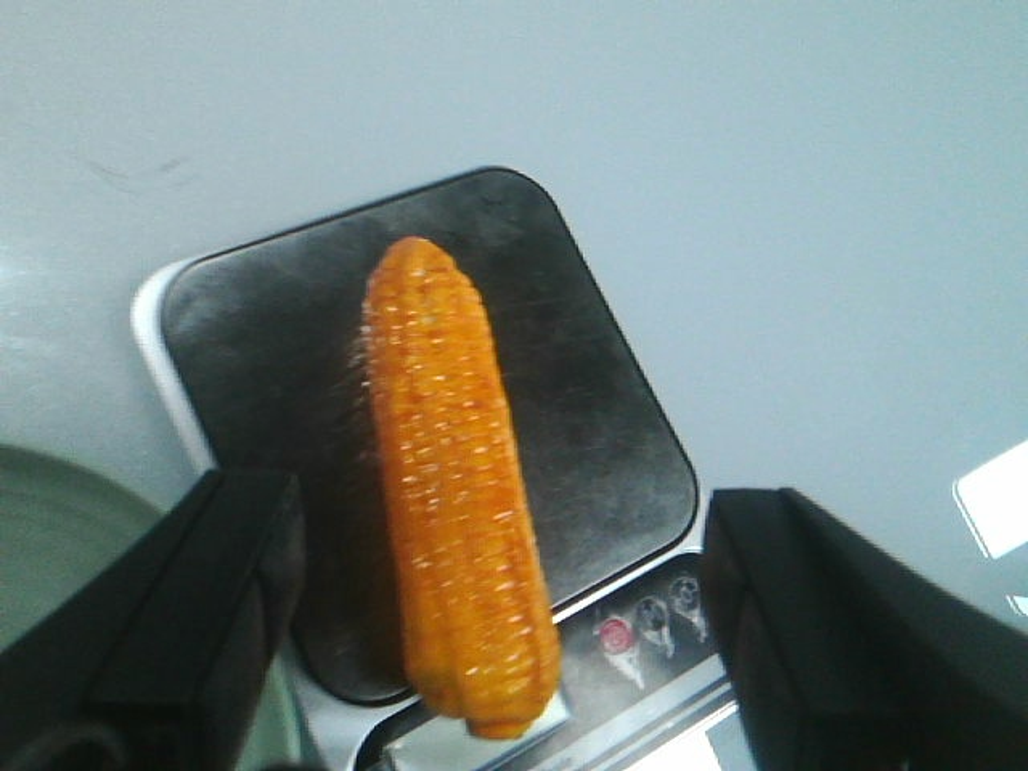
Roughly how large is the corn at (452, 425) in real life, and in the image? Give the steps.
Physical size ≈ 13.1 cm
Edge pixels: (429, 241), (492, 737)
Size in the image = sqrt((492 - 429)^2 + (737 - 241)^2) = 500 px
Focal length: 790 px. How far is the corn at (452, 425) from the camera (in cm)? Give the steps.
Depth = focal length * physical size / size in the image = 790 * 13.1 / 500 = 20.7 cm
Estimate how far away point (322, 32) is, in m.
0.309
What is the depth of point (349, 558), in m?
0.224
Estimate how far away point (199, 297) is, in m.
0.231
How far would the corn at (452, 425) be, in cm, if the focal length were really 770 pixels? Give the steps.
Depth = focal length * physical size / size in the image = 770 * 13.1 / 500 = 20.2 cm
